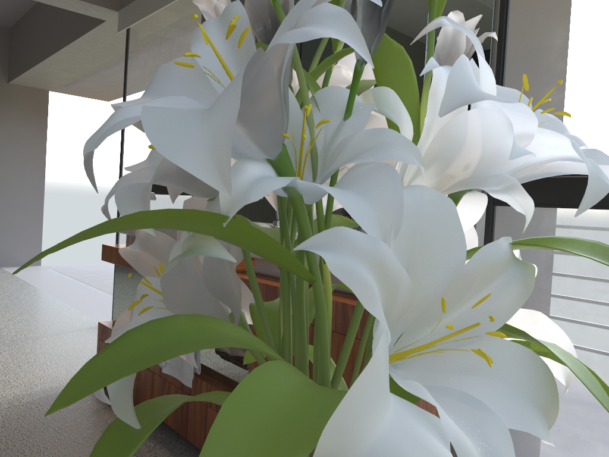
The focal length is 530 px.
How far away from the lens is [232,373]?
1.85 meters

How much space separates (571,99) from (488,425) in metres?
3.68

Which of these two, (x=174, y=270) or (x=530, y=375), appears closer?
(x=530, y=375)

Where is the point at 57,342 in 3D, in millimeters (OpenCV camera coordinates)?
(-1589, 766, 3391)

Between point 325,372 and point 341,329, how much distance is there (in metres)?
0.99

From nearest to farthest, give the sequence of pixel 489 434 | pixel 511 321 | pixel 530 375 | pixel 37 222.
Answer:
pixel 489 434 < pixel 530 375 < pixel 511 321 < pixel 37 222

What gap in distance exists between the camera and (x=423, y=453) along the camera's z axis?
10.2 inches

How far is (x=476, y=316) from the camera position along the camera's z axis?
353 millimetres

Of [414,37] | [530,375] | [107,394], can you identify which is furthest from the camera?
[107,394]

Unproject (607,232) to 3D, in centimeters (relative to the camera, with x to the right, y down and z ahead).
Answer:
(188, 6, 328)

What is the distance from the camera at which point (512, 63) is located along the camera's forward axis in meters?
5.66

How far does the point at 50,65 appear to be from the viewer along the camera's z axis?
5.60 m

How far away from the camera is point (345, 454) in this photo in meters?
0.25

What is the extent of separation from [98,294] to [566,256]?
415 centimetres

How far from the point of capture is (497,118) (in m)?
0.36

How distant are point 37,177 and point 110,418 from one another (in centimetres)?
557

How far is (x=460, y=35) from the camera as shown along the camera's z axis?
0.51 metres

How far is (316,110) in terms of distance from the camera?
413 mm

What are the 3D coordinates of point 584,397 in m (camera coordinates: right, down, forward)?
(3.06, 1.90, 5.77)

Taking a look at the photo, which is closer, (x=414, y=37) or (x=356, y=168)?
(x=356, y=168)

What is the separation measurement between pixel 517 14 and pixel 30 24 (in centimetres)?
530

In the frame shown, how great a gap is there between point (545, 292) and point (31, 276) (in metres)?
5.58

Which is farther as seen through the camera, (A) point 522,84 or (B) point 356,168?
(A) point 522,84
